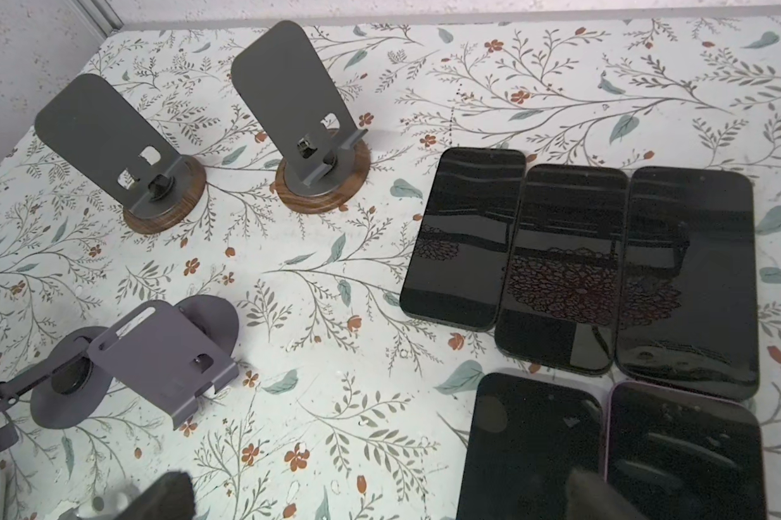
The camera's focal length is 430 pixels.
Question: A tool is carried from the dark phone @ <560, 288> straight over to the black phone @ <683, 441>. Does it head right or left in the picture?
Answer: right

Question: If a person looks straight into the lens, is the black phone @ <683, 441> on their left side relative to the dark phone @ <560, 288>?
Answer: yes

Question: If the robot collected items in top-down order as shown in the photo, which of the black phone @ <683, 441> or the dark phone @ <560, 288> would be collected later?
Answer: the black phone

